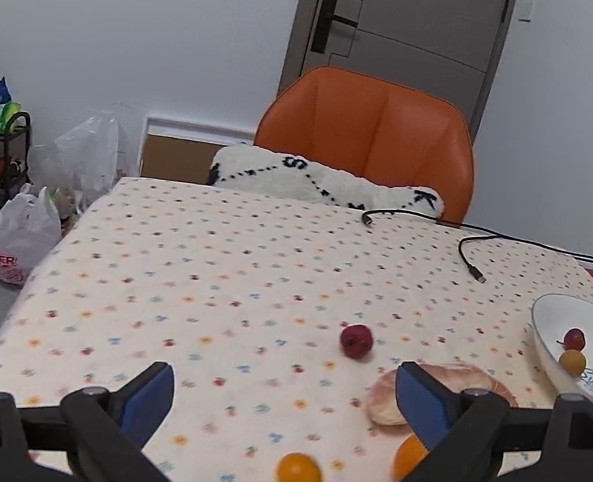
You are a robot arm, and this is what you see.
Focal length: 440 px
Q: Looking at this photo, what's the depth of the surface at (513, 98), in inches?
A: approx. 60.3 in
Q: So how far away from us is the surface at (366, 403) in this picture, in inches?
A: approx. 10.7 in
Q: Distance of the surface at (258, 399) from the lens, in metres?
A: approx. 0.256 m
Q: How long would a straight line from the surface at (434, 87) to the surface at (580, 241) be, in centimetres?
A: approx. 88.1 cm
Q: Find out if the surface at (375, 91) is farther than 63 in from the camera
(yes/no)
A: no
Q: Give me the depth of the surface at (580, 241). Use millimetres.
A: approx. 1138 mm
